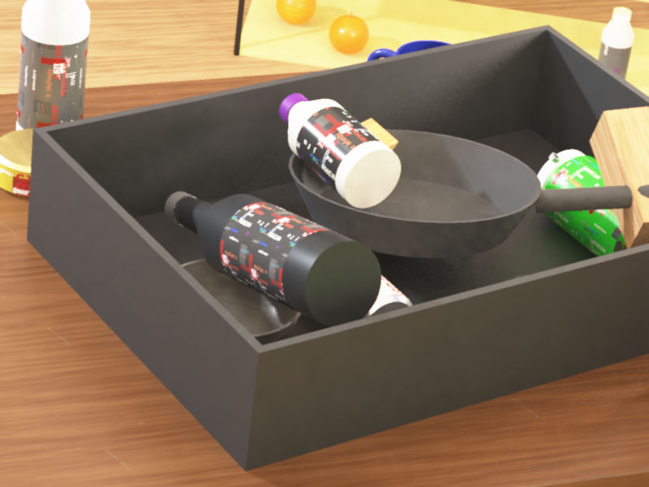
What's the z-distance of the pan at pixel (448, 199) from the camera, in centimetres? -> About 250 cm.
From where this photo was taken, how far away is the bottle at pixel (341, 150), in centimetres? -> About 239 cm from the camera.
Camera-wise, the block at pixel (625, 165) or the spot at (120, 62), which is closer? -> The block at pixel (625, 165) is nearer the lens.
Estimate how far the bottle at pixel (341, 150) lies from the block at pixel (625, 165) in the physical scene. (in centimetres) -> Roughly 27 cm in a straight line.
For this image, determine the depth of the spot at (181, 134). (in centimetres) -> 247 cm from the camera.
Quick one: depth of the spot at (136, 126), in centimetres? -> Its depth is about 244 cm.
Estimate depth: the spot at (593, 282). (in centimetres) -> 230 cm, roughly.
